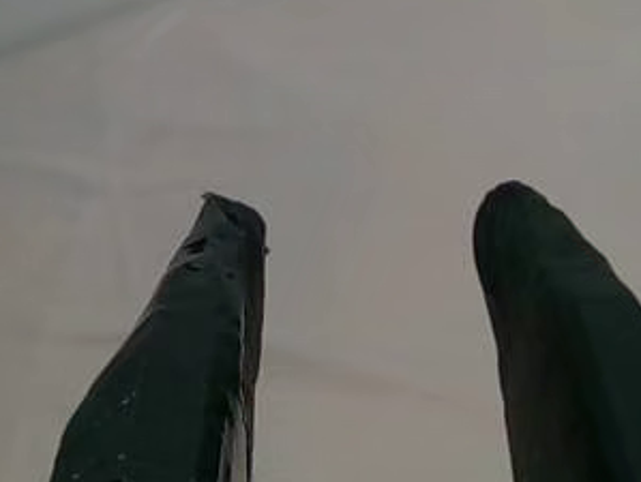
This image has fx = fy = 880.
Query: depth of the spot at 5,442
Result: 0.540 m
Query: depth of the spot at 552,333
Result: 0.080 m
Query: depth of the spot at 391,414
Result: 0.472 m
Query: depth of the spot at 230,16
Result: 0.809 m
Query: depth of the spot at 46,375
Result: 0.566 m
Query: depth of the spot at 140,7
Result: 0.866 m
